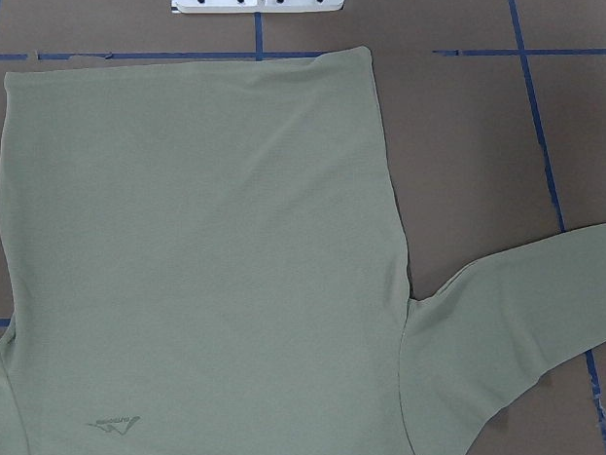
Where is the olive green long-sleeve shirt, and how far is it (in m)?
(216, 334), 0.814 m
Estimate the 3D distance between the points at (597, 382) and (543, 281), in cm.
13.8
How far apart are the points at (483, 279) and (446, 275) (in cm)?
4.7
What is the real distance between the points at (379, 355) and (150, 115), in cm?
45.5
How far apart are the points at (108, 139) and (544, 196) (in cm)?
60.4
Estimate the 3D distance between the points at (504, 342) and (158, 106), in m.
0.565
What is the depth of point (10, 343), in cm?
78.9
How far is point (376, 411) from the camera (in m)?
0.783
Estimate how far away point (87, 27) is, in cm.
100.9
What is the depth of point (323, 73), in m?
0.981
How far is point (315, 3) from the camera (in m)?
1.030
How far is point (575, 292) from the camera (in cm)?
86.0
